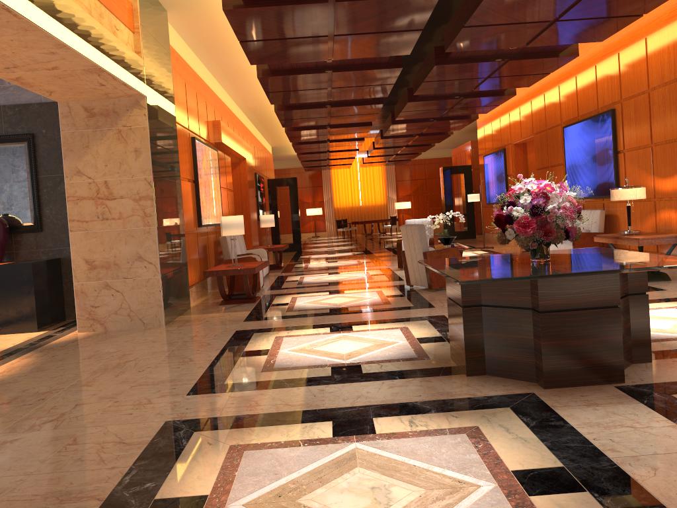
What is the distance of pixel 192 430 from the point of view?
11.2ft

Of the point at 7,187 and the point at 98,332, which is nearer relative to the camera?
the point at 98,332

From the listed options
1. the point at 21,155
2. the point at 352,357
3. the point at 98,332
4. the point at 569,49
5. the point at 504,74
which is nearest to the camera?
the point at 352,357

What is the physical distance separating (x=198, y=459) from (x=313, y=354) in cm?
214

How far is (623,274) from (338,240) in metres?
21.5

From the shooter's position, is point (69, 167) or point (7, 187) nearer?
point (69, 167)

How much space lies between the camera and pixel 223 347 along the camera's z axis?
560 centimetres

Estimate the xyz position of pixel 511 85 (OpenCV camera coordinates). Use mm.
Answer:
(3137, -2628, 10630)

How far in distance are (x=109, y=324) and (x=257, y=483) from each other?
16.1 feet

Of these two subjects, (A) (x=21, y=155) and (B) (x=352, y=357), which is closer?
(B) (x=352, y=357)

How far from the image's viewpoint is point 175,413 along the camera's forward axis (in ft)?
12.3

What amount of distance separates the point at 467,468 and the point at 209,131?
9.31 metres

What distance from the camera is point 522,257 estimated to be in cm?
468

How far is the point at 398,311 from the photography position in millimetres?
6903

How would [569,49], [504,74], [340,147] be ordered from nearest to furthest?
[569,49] < [504,74] < [340,147]

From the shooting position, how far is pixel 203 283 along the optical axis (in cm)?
971

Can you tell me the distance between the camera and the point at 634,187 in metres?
8.02

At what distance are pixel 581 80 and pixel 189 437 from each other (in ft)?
32.6

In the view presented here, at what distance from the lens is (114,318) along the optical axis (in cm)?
698

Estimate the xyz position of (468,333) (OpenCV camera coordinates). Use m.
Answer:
(0.91, 0.72, 4.09)

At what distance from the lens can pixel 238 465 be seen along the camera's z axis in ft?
9.49

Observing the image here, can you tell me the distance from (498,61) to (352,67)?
218 cm

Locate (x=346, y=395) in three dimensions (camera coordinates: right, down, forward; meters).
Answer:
(0.05, 1.09, 3.88)
